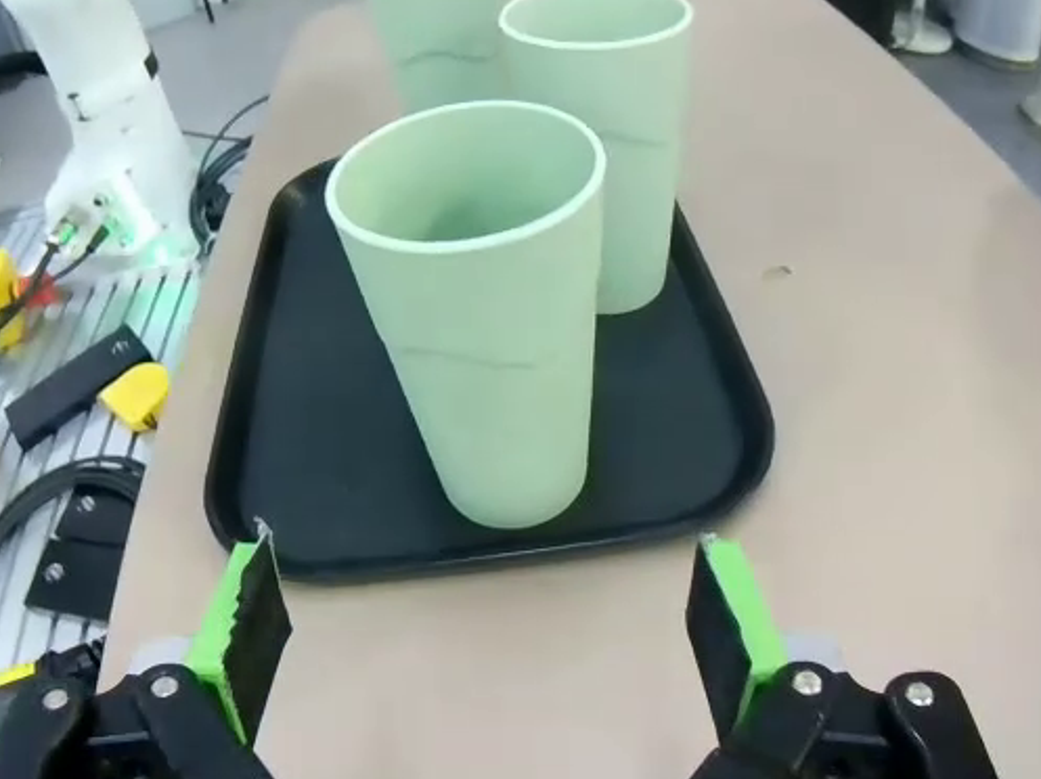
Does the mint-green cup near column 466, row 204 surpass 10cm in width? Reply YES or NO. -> NO
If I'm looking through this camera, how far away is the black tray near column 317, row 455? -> 35.6cm
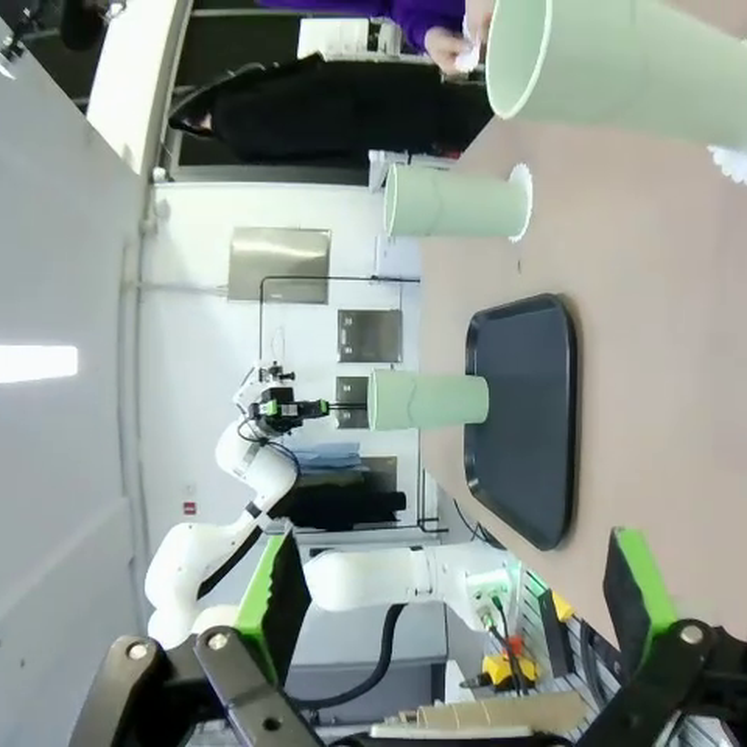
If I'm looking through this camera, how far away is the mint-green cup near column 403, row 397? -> 72.9cm
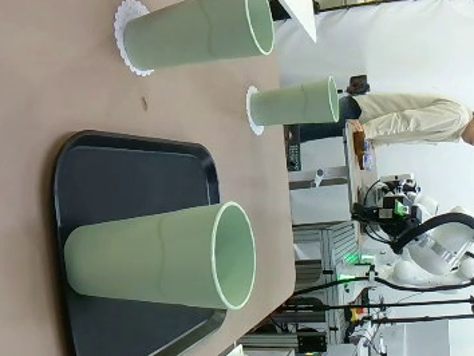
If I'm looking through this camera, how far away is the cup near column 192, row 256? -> 35.4cm
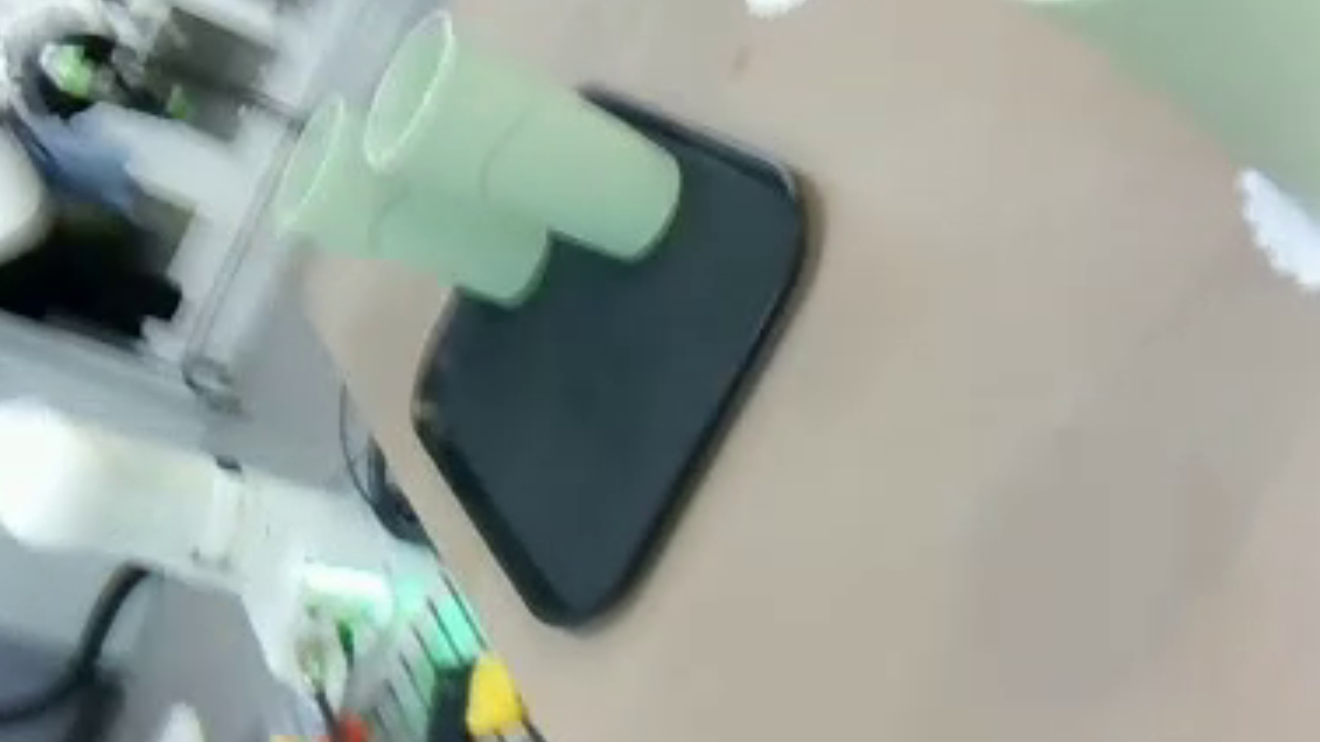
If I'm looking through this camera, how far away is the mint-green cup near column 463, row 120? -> 60.8cm
